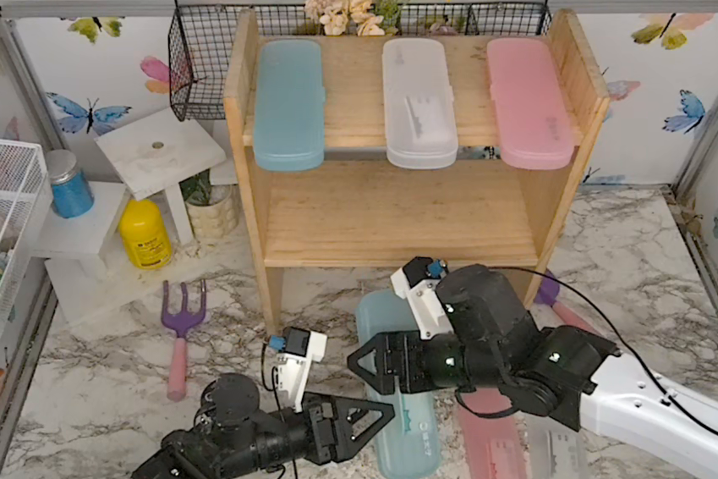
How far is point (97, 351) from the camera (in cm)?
101.2
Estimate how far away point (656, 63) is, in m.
1.05
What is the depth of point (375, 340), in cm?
68.7
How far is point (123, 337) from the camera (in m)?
1.03
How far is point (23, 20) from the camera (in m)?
0.99
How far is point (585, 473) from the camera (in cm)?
88.1
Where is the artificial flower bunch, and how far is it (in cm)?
(350, 8), 82.5 cm
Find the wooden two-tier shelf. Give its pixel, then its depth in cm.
(326, 216), 91.0 cm
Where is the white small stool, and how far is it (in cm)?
(156, 151), 97.0 cm
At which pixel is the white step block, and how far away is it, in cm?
(90, 282), 108.0 cm
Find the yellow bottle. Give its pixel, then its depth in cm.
(147, 239), 103.7 cm
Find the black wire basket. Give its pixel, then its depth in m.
(200, 35), 0.978 m
